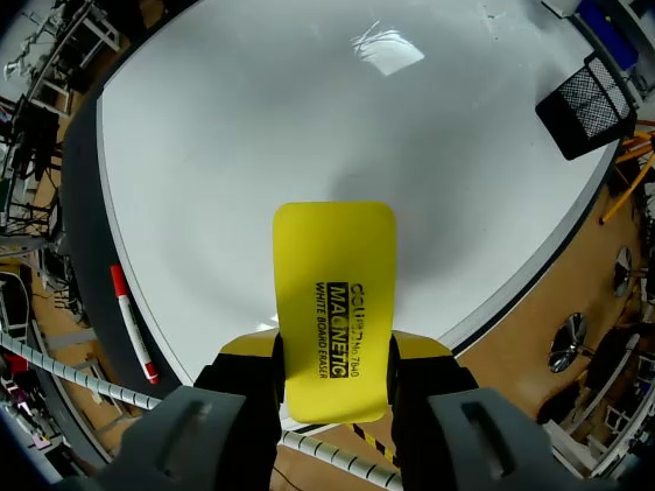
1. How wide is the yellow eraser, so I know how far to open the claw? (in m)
The yellow eraser is roughly 0.048 meters across.
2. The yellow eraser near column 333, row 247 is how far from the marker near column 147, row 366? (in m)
Going straight from the marker near column 147, row 366 to the yellow eraser near column 333, row 247 covers 0.283 meters.
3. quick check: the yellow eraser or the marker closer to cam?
Comparing the yellow eraser and the marker, the smaller distance from the camera belongs to the yellow eraser.
